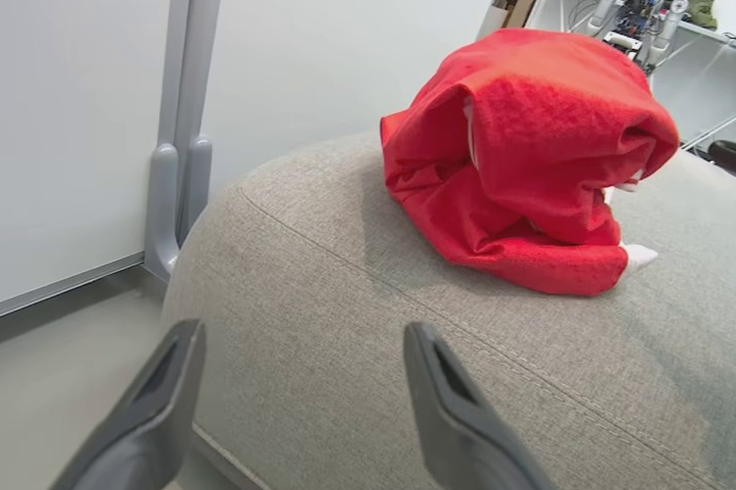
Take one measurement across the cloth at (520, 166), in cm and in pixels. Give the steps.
Physical size: about 14.8 cm
Endpoints: (494, 273), (554, 33)
Size in pixels = sqrt((554 - 494)^2 + (273 - 33)^2) = 247 px
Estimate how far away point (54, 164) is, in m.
0.530
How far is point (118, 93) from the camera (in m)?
0.549
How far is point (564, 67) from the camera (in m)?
0.275
